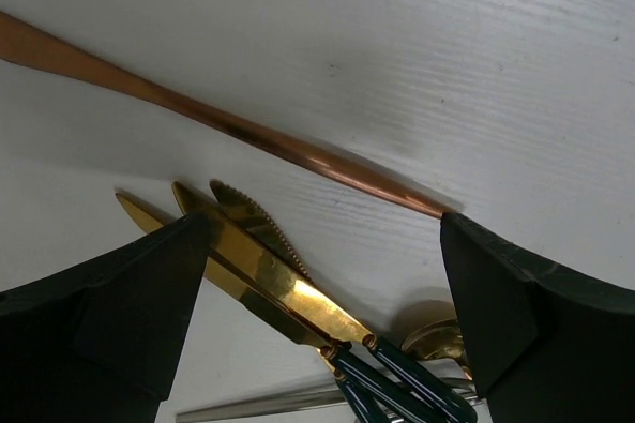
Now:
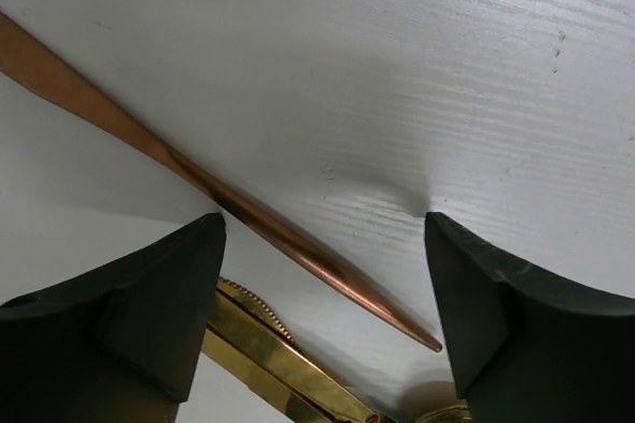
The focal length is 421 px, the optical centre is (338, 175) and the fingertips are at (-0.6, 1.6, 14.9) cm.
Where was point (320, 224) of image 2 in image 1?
[325, 128]
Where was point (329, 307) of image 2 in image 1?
[329, 219]
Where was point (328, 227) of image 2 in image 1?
[331, 129]
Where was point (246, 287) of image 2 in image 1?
[252, 197]
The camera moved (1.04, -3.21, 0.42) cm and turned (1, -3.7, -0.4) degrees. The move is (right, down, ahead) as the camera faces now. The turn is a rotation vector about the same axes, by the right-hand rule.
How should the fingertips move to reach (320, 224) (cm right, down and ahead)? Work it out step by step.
Match in image 1: (325, 128)
Lens distortion: small
With the camera's turn undone = (325, 128) rotated by (-1, 3.7, 0.4) degrees = (352, 135)
Disparity in y = 135 - 224 = -89 px
Pixels from centre = 135 - 175 = -40 px
Depth = (focal length * move down - pixels from centre * move ahead) / disparity = (421 * (-3.21) - (-40) * 0.42) / (-89) = (-1351.41 - (-16.8)) / (-89) = -1334.61 / (-89) = 15.0 cm
Right of the camera = (x - centre x) * depth / focal length = (320 - 338) * 15.0 / 421 = -0.6 cm
Down from the camera = (y - centre y) * depth / focal length = (224 - 175) * 15.0 / 421 = 1.7 cm
Offset = (right, down, depth) - fingertips = (-0.6, 1.7, 15.0) - (-0.6, 1.6, 14.9) = (0.0, 0.1, 0.1) cm
Would closing now pinch that exact spot? yes
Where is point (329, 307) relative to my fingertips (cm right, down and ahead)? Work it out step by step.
Match in image 1: (329, 219)
Lens distortion: small
With the camera's turn undone = (329, 219) rotated by (-1, 3.7, 0.4) degrees = (356, 227)
Disparity in y = 227 - 307 = -80 px
Pixels from centre = 227 - 175 = 52 px
Depth = (focal length * move down - pixels from centre * move ahead) / disparity = (421 * (-3.21) - 52 * 0.42) / (-80) = (-1351.41 - 21.84) / (-80) = -1373.25 / (-80) = 17.2 cm
Right of the camera = (x - centre x) * depth / focal length = (329 - 338) * 17.2 / 421 = -0.4 cm
Down from the camera = (y - centre y) * depth / focal length = (307 - 175) * 17.2 / 421 = 5.4 cm
Offset = (right, down, depth) - fingertips = (-0.4, 5.4, 17.2) - (-0.6, 1.6, 14.9) = (0.2, 3.8, 2.3) cm
Would closing now pinch that exact spot? no
